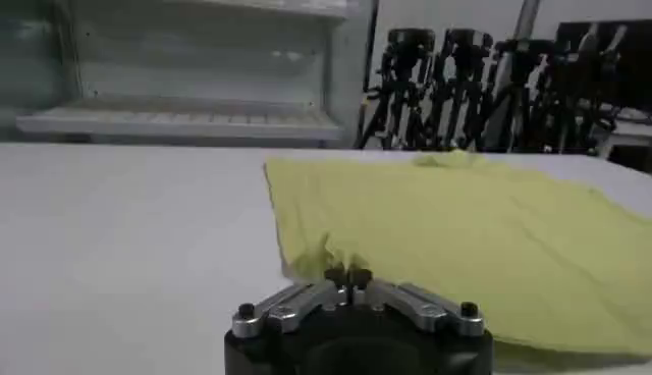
range delta point 173,61 minus point 33,72 ... 24 cm
range delta point 382,32 minus point 618,218 ... 110 cm
range delta point 426,117 minus point 354,76 ... 33 cm
